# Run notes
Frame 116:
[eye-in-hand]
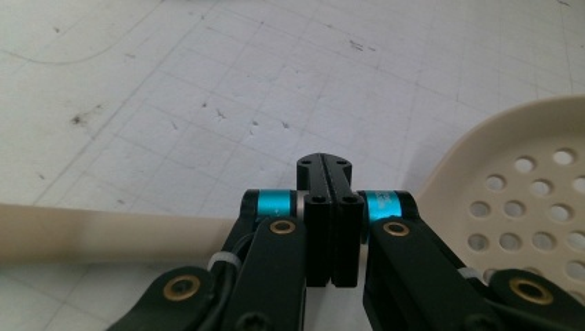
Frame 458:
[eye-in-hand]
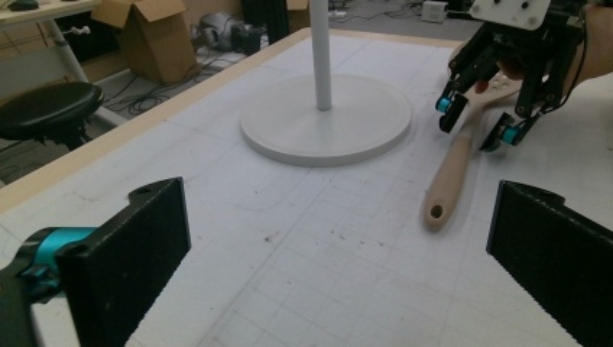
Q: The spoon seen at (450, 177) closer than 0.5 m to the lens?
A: yes
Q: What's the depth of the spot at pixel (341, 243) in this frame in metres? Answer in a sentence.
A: The range from the camera to the spot at pixel (341, 243) is 0.246 m.
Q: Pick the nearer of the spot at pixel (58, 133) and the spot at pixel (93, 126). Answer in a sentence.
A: Comparing the spot at pixel (58, 133) and the spot at pixel (93, 126), the smaller distance from the camera belongs to the spot at pixel (58, 133).
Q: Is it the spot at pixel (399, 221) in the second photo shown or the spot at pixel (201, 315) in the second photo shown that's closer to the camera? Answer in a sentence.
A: Of the spot at pixel (201, 315) in the second photo shown and the spot at pixel (399, 221) in the second photo shown, the one nearer the lens is the spot at pixel (201, 315) in the second photo shown.
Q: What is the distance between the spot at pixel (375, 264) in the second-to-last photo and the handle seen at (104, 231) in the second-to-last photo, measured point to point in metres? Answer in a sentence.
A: Taking depth into account, the spot at pixel (375, 264) in the second-to-last photo and the handle seen at (104, 231) in the second-to-last photo are 0.076 m apart.
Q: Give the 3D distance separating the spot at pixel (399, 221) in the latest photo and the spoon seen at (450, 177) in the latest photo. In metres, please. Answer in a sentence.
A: The direct distance between the spot at pixel (399, 221) in the latest photo and the spoon seen at (450, 177) in the latest photo works out to 0.063 m.
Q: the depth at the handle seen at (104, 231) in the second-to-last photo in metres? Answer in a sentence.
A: The camera sees the handle seen at (104, 231) in the second-to-last photo at a depth of 0.087 m.
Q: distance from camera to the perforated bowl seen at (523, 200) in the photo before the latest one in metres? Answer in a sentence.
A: The perforated bowl seen at (523, 200) in the photo before the latest one lies at roughly 0.120 m from the camera.
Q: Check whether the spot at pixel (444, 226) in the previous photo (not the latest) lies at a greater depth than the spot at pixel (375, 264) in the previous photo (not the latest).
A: yes
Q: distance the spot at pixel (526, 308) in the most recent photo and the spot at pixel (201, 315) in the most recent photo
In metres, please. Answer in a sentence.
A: The spot at pixel (526, 308) in the most recent photo and the spot at pixel (201, 315) in the most recent photo sit about 0.210 m from each other.
